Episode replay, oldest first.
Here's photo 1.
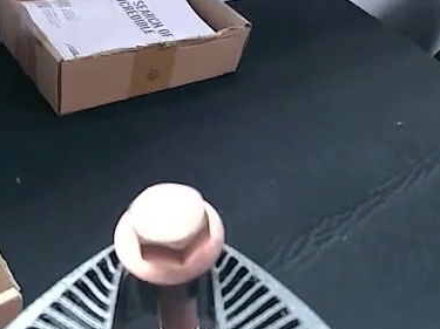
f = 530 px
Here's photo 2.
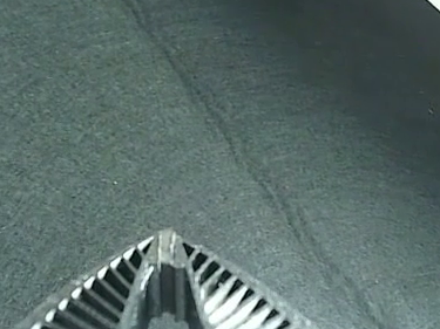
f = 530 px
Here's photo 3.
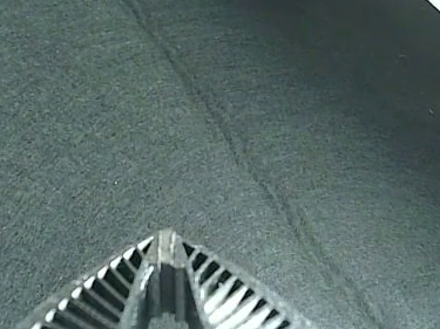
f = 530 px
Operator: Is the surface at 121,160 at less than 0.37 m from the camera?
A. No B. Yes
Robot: B
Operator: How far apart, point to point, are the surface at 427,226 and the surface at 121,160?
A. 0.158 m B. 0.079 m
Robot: A
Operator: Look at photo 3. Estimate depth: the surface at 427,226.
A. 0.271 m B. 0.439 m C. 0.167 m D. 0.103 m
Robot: A
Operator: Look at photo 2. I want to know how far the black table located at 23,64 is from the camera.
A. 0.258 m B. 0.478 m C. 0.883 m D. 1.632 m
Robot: A
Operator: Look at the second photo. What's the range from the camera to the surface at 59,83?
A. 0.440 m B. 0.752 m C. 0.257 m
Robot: C
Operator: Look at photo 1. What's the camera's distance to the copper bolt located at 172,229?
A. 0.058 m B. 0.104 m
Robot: B
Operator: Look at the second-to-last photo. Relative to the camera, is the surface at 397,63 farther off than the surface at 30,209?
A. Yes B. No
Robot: A
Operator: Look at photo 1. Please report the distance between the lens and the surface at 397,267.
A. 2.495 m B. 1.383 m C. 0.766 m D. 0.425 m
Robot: D
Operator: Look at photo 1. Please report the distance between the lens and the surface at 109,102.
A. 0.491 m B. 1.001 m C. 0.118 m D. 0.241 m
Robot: A
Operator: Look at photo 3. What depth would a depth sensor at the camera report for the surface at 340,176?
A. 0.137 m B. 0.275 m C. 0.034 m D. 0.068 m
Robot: B
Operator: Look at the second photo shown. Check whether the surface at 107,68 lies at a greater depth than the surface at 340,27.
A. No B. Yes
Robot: A
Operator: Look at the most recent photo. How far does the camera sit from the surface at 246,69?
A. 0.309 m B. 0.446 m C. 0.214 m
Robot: A
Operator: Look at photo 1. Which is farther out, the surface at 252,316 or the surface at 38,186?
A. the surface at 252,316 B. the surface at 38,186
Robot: B
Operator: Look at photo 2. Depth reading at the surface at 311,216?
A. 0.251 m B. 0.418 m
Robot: A
